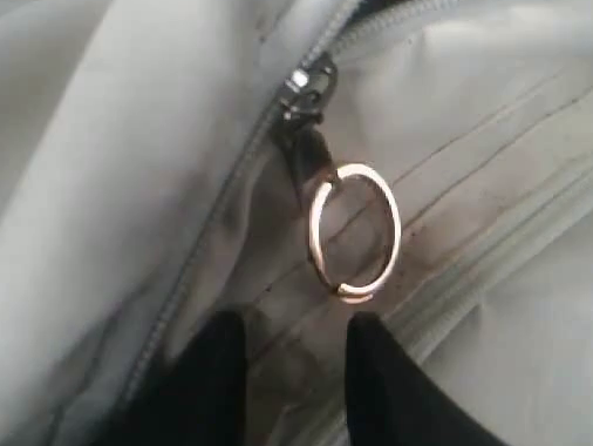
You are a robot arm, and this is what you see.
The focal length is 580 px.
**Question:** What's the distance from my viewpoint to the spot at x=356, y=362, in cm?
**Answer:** 10.3 centimetres.

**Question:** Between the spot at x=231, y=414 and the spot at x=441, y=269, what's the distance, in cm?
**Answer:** 6.9 centimetres.

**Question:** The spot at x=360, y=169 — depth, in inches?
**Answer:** 5.2 inches.

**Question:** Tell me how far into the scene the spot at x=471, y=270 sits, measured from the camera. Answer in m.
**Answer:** 0.146 metres.

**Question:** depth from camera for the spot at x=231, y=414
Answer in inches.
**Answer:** 3.9 inches.

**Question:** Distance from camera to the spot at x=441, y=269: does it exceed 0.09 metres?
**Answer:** Yep.

